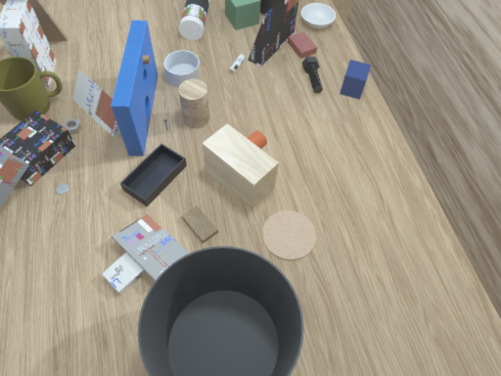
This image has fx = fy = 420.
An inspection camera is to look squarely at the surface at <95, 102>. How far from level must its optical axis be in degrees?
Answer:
32
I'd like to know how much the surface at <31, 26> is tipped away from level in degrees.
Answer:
90
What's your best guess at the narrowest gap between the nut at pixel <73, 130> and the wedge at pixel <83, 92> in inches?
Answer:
1
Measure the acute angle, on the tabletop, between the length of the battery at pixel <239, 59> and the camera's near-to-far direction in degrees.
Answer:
23
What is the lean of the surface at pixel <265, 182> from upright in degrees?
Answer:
0
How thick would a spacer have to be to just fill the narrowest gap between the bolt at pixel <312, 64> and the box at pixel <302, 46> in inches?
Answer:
1
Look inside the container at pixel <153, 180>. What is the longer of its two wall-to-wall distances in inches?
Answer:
4
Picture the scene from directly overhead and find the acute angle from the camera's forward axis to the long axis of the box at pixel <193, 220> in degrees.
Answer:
43
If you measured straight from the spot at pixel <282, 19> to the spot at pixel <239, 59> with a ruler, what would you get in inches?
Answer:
5
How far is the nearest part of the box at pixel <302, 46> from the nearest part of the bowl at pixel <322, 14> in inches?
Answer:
1
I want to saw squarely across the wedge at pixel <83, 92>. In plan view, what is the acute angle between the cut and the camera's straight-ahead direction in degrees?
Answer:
44
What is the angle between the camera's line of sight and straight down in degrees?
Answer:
32
